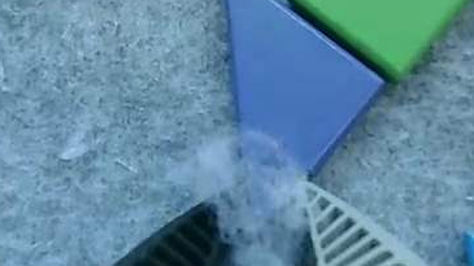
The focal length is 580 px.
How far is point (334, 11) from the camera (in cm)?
13.0
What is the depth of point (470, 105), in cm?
13.4
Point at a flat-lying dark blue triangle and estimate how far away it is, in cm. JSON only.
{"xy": [301, 90], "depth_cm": 12.8}
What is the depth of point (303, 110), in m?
0.127
